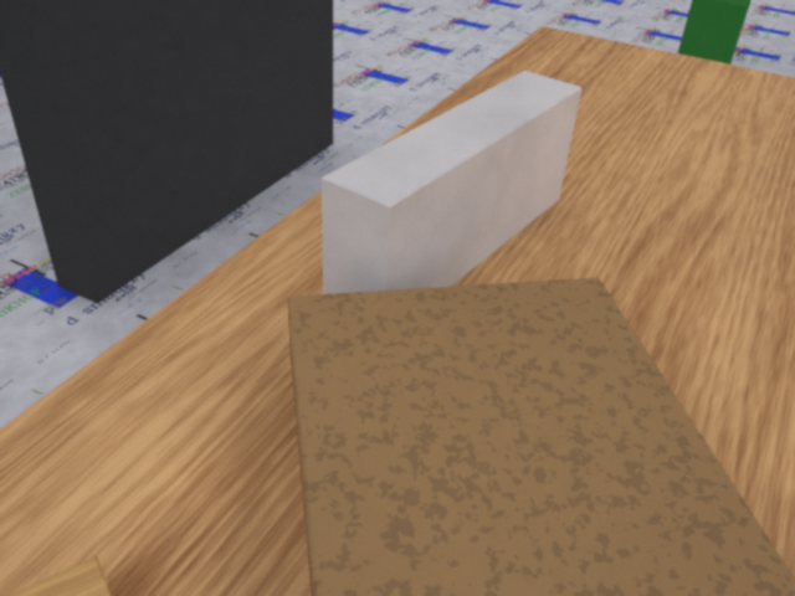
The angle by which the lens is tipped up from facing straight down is 53°.
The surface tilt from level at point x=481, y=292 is 0°.
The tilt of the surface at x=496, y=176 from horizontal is 90°.
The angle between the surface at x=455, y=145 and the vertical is 90°.
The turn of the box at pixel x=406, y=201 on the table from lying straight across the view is 53°.
